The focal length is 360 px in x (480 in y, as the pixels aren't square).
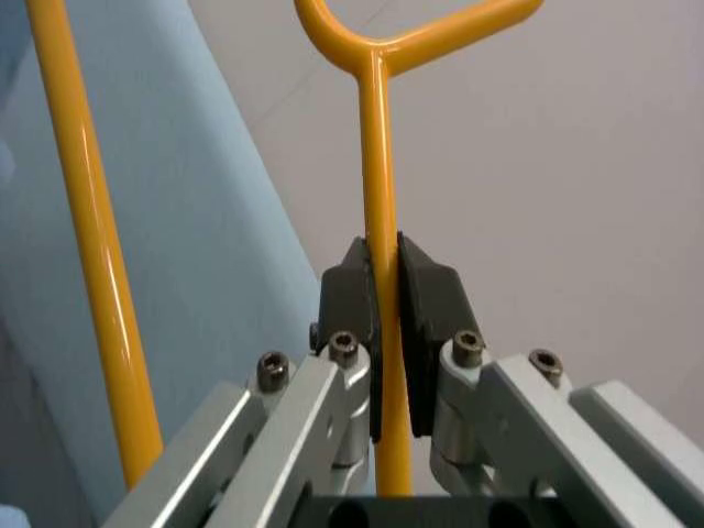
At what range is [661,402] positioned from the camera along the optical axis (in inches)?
21.96

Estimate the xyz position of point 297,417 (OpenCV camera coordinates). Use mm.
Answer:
(-10, 21, 67)

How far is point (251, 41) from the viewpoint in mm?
634

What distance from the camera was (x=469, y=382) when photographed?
8.2 centimetres

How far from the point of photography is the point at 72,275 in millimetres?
509

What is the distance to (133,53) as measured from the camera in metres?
0.522

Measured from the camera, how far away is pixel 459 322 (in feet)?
0.314

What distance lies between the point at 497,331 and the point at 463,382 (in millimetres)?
548

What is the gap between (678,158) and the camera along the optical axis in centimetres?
54.8

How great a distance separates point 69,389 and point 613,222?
32.97 inches

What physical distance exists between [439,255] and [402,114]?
18.8 centimetres

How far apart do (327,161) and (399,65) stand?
19.39 inches

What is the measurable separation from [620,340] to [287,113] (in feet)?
2.040

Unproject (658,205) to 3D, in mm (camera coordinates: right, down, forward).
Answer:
(490, -72, 558)

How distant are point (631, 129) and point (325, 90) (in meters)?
0.498

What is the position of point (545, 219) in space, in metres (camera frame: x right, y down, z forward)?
(0.318, -0.057, 0.576)

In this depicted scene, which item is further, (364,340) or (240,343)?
(240,343)

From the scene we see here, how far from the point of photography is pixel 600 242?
56.8cm

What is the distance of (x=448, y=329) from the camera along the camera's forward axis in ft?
0.307

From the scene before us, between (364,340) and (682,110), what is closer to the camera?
(364,340)
